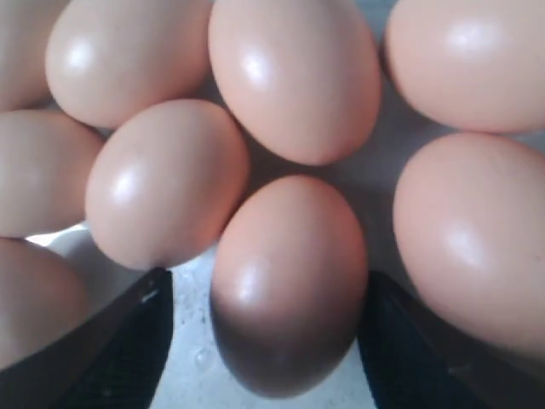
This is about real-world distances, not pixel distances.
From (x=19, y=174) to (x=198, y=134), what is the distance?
6.1cm

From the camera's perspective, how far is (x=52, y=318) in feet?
0.44

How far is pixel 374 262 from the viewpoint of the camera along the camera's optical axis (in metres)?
0.13

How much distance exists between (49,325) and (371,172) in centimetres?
11.3

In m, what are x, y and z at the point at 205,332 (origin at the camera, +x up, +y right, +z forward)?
(-0.050, -0.022, 0.145)

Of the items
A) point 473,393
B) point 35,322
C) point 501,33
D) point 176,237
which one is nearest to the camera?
point 473,393

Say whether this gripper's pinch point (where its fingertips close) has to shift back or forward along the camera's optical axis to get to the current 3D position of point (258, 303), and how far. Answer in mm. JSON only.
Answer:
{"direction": "back", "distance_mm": 26}

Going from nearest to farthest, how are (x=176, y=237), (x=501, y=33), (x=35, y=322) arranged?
(x=501, y=33), (x=176, y=237), (x=35, y=322)

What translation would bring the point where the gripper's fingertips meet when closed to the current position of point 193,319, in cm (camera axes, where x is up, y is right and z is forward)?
(-1.4, -2.6, 2.6)

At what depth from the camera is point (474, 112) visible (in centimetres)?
8.9

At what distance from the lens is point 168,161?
4.09 inches

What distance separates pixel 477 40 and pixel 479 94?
0.42 inches

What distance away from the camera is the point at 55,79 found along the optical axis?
12.1 centimetres

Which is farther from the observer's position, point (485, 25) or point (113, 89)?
point (113, 89)

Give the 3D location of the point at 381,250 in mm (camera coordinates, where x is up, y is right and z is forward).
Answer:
(-20, 34, 128)

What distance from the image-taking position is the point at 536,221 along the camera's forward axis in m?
0.09

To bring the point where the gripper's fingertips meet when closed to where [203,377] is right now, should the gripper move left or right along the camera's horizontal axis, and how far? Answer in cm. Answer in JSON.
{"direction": "left", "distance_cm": 2.3}

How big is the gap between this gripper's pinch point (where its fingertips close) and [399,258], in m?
0.04

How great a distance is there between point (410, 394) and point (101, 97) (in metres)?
0.11

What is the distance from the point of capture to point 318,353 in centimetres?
9.5

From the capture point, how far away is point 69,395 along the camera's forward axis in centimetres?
6.1

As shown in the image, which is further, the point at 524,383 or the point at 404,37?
the point at 404,37

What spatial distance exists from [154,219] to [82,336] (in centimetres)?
3.4

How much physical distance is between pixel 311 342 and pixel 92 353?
4.5cm

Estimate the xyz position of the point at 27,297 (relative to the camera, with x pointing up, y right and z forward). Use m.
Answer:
(-0.034, -0.075, 0.131)

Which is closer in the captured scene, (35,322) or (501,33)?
(501,33)

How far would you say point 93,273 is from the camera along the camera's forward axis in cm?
16.0
